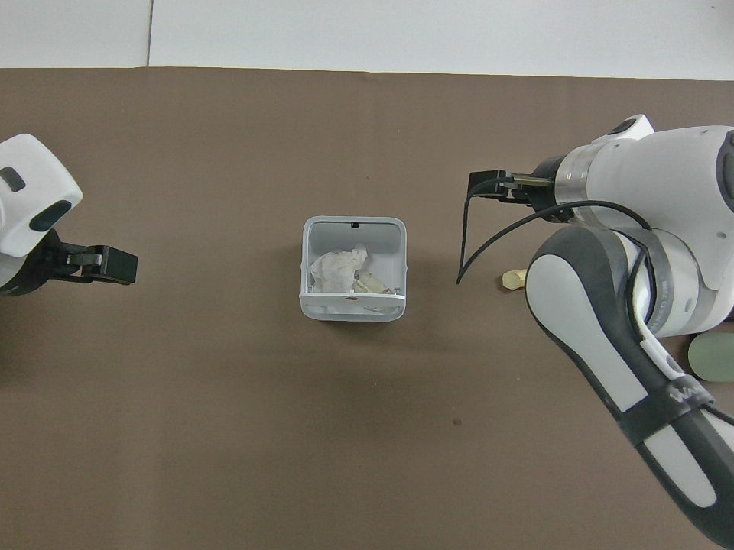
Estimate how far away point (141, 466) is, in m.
0.825
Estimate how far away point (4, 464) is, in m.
0.821
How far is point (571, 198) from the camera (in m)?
0.528
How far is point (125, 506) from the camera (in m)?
0.817
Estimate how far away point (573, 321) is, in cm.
41.8
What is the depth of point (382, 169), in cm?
90.3
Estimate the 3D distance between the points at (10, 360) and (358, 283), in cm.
58.0
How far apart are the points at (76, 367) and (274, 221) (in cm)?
40.0
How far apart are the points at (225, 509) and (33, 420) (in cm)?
33.7
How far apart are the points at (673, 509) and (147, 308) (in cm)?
90.7
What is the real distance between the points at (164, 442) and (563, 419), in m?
0.644
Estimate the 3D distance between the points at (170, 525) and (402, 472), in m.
0.374
